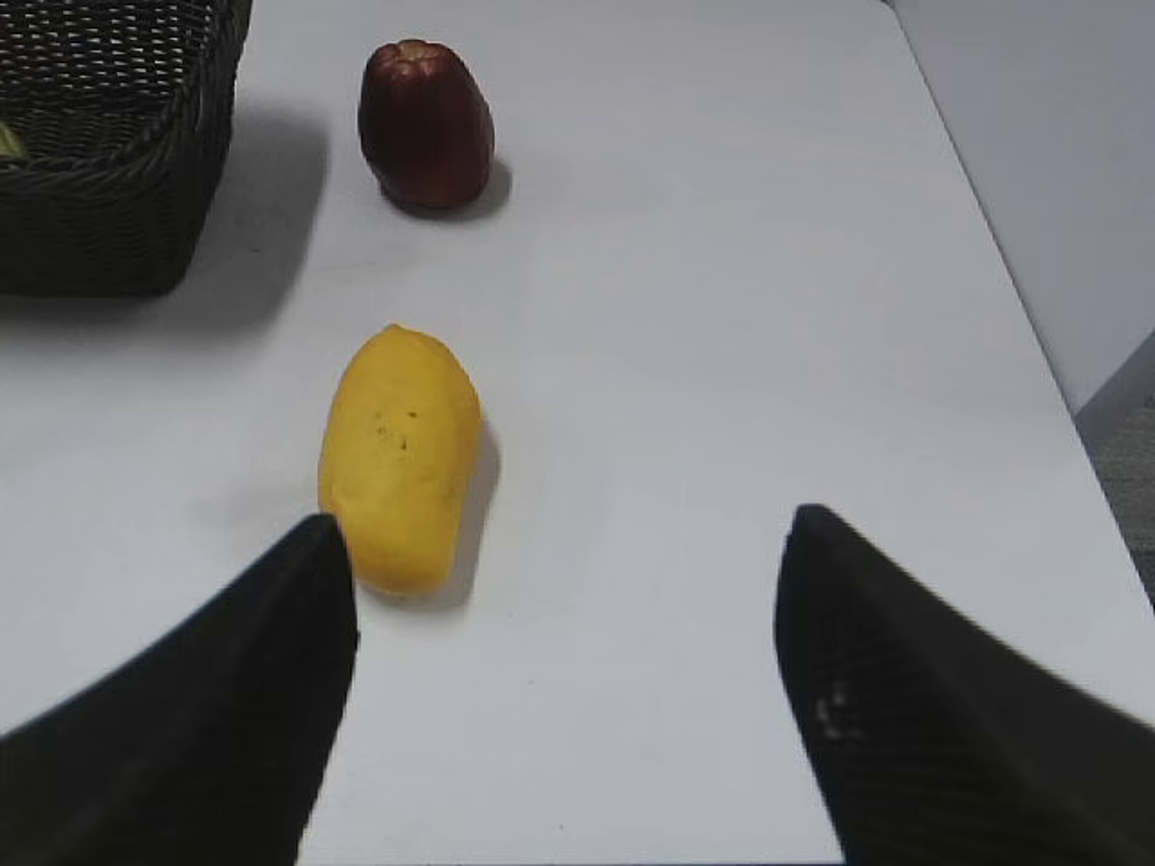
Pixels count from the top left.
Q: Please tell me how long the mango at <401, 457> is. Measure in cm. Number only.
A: 10.9
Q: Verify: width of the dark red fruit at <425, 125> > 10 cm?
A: No.
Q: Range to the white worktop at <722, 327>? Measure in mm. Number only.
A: 456
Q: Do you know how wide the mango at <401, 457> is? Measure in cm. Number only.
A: 6.2
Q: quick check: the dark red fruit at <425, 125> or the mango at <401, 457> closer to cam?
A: mango
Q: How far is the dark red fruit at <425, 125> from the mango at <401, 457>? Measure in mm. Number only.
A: 208
